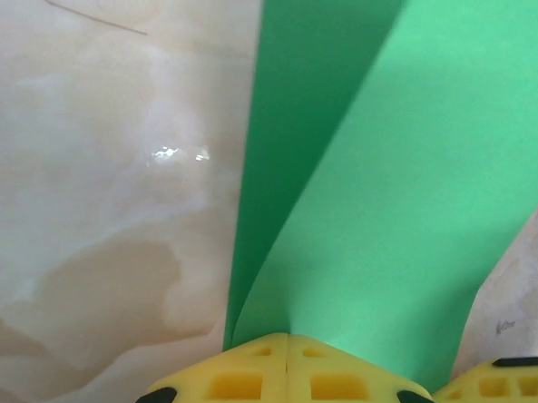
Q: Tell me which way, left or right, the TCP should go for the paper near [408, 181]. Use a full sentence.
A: To reach the paper near [408, 181], the hand has to go right.
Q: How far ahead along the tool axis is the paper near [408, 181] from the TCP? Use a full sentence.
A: The gripper's remaining advance to be level with the paper near [408, 181] is 0.026 meters.
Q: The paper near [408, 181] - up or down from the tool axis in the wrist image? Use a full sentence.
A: Judging by the wrist camera, the tool tip reaches alignment with the paper near [408, 181] by moving up.
